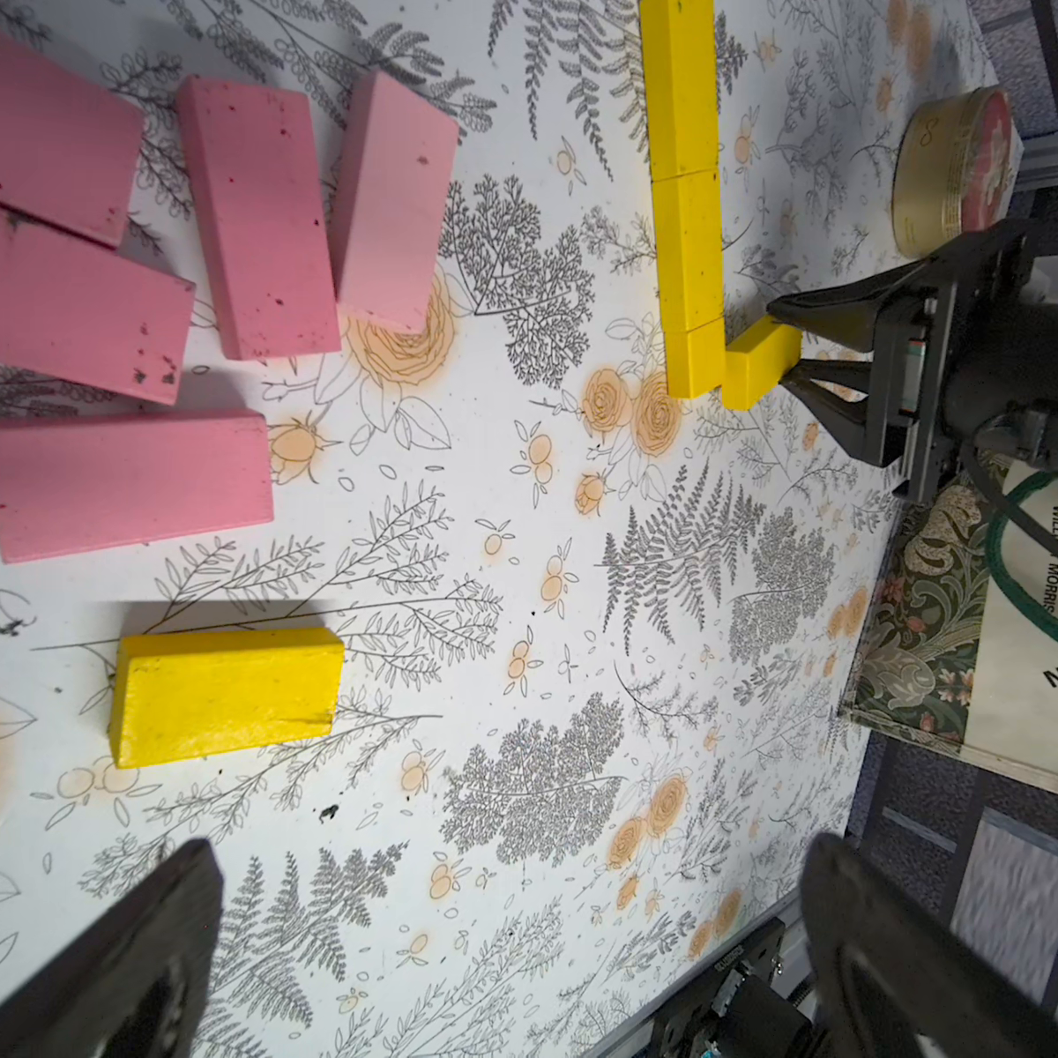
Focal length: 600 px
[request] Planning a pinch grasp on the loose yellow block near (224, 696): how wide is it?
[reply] 1.3 in
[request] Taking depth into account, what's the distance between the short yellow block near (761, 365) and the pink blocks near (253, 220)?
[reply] 10.1 in
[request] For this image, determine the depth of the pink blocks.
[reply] 5.9 in
